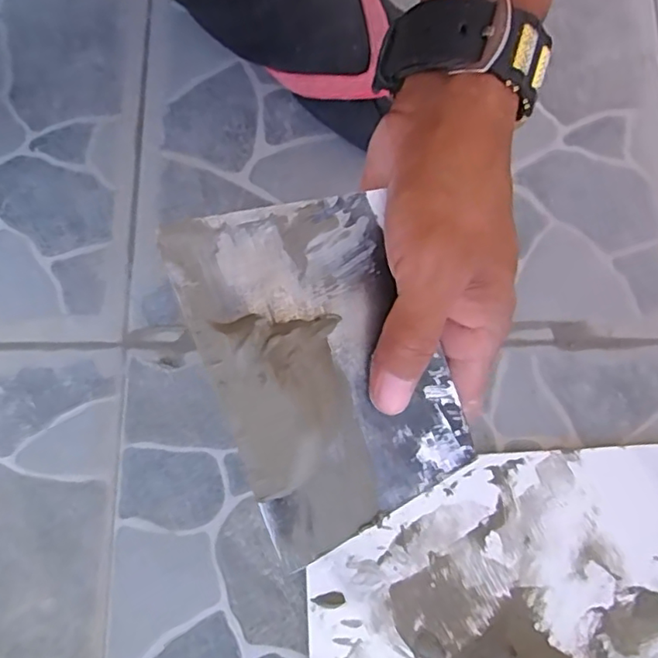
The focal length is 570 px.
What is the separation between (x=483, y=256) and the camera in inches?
8.42

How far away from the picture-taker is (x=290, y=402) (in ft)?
0.683

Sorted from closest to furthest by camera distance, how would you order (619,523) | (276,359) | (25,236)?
1. (276,359)
2. (619,523)
3. (25,236)

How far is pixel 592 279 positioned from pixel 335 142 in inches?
8.40

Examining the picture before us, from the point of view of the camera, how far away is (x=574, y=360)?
0.393 metres

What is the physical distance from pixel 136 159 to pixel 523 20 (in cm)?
31.5

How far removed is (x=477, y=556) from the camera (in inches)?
13.88

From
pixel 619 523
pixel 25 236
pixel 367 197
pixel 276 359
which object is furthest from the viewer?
pixel 25 236

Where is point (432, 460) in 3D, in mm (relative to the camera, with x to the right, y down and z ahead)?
(44, 57, 243)

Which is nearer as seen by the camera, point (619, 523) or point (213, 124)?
point (619, 523)

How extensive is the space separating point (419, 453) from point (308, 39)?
30.1 cm

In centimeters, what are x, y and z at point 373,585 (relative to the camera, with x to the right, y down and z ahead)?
(2.7, 16.0, 34.8)

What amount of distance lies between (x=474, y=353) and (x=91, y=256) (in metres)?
0.304

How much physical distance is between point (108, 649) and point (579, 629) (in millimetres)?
292

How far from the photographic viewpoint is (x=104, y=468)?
379 millimetres

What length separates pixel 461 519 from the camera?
14.15 inches

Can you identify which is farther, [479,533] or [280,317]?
[479,533]

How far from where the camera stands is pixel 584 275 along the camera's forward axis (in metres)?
0.414

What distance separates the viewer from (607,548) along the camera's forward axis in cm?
35.2

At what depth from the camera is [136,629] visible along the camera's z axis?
350 millimetres

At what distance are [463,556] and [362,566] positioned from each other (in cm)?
6.4

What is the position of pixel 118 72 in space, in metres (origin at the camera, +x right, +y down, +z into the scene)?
(-0.166, -0.200, 0.466)

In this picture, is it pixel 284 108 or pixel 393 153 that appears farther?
pixel 284 108
